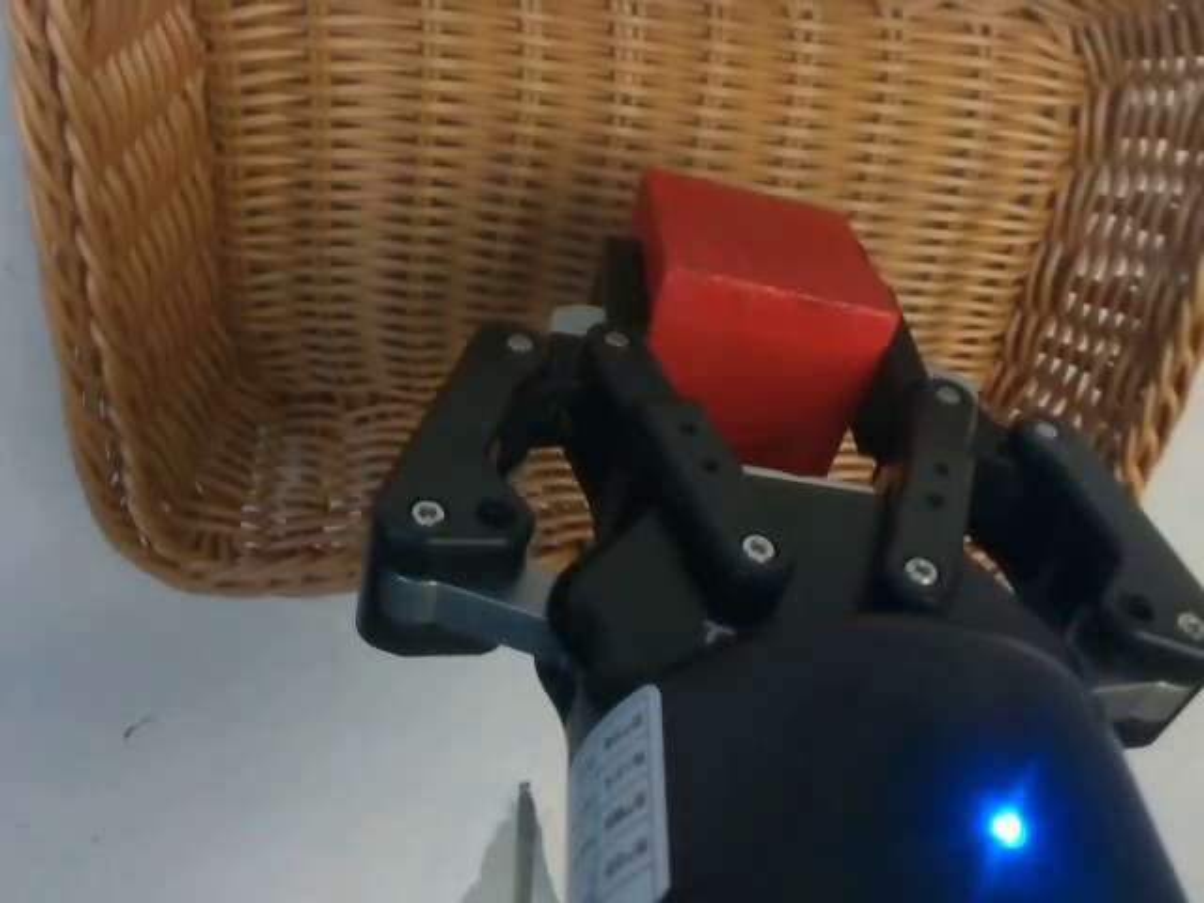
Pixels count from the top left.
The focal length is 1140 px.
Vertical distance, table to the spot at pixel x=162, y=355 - 4.4cm
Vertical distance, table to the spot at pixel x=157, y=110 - 2.9cm
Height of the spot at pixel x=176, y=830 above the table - 0.0cm
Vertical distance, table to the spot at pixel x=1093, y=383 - 3.9cm
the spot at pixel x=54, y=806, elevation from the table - 0.0cm
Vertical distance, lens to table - 30.0cm
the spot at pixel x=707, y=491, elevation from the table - 19.0cm
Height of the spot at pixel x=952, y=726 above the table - 23.4cm
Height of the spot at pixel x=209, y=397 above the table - 2.8cm
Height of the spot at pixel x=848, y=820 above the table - 24.3cm
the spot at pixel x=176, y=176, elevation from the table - 2.5cm
